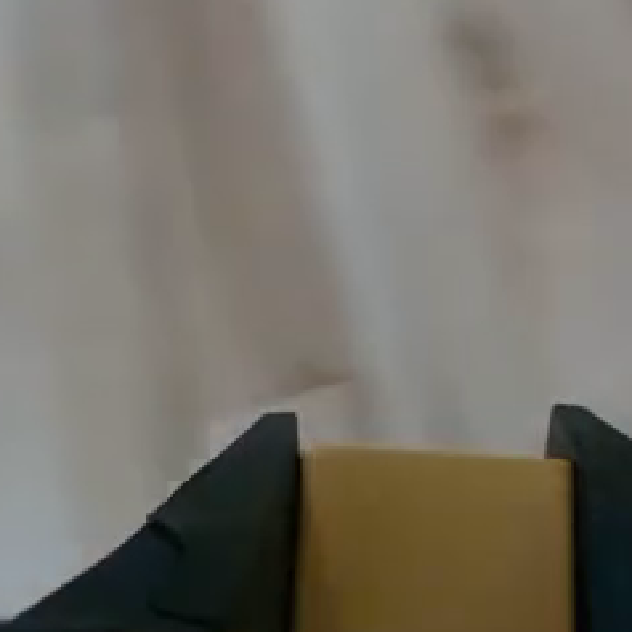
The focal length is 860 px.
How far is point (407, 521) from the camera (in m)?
0.09
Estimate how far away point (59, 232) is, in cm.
24.8
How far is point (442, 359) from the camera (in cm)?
20.0
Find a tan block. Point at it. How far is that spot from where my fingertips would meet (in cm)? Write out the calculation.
Where the fingertips would meet: pixel (423, 458), depth ≈ 11.0 cm
Tan block: pixel (434, 548), depth ≈ 8.7 cm
Forward = object depth − fingertip depth = 8.7 − 11.0 = -2.3 cm
Right of the fingertips ≈ -0.1 cm
Down from the fingertips ≈ 0.5 cm
Total distance = √(forward² + right² + down²) = √((-2.3)² + (-0.1)² + 0.5²) = 2.4 cm
